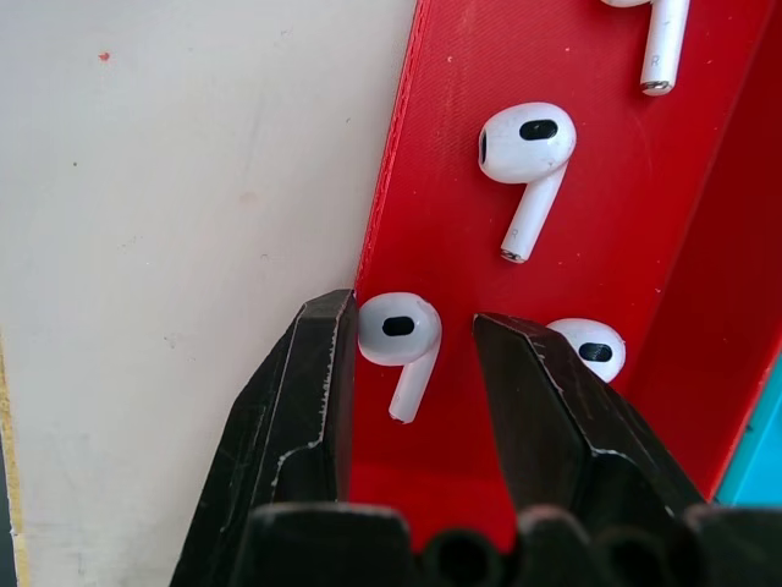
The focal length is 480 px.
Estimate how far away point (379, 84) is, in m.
0.10
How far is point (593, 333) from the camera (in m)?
0.10
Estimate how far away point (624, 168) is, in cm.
10.1
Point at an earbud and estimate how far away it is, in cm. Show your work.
Location: (528, 141)
Edge pixels: (479, 163), (556, 191)
Apparent size = √((556 − 479)² + (191 − 163)²) = 82 px
True size ≈ 1.6 cm
Depth = focal length × true size / apparent size = 480 × 1.6 / 82 = 9.4 cm
